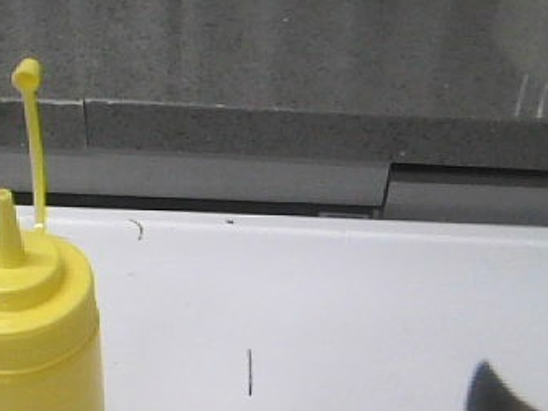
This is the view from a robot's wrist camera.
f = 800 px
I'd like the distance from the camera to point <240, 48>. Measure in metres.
0.644
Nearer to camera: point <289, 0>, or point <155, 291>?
point <155, 291>
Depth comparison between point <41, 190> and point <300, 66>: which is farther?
point <300, 66>
